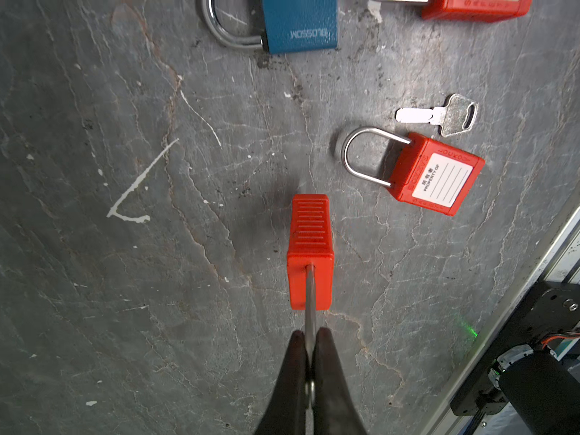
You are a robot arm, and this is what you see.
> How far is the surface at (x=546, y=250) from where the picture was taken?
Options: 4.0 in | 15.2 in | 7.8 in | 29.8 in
7.8 in
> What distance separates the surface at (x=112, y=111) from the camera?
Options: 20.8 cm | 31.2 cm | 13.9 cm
13.9 cm
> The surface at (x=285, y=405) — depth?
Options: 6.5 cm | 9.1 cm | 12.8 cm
6.5 cm
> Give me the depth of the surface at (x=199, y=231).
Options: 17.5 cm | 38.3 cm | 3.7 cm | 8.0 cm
17.5 cm
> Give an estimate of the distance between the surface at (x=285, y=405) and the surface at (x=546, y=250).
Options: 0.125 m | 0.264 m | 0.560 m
0.264 m
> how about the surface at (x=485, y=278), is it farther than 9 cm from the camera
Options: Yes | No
Yes
